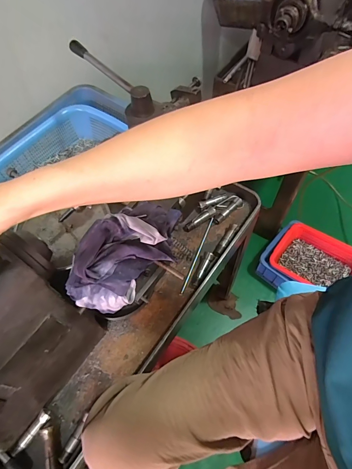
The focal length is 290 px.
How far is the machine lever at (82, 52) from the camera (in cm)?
47.9
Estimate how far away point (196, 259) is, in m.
0.607
